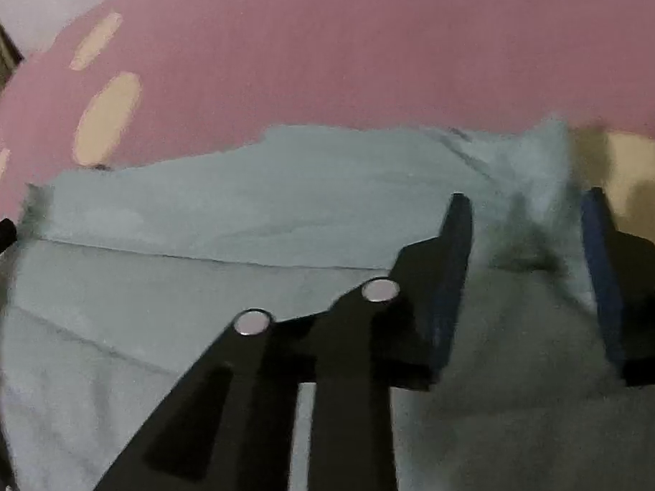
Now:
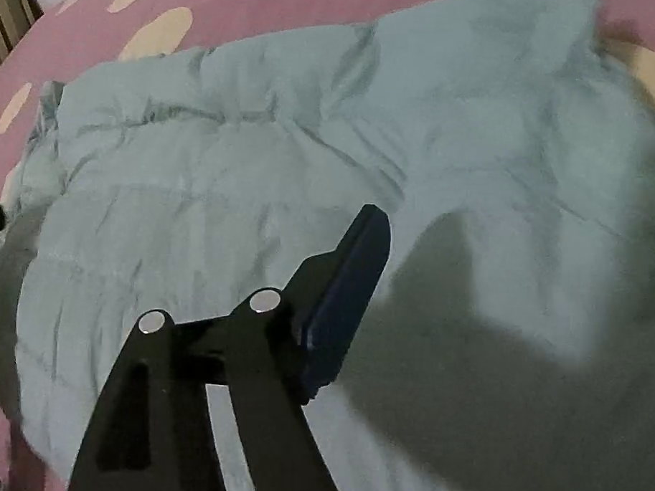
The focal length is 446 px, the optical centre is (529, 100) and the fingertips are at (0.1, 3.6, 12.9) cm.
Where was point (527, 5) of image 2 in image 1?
[499, 159]
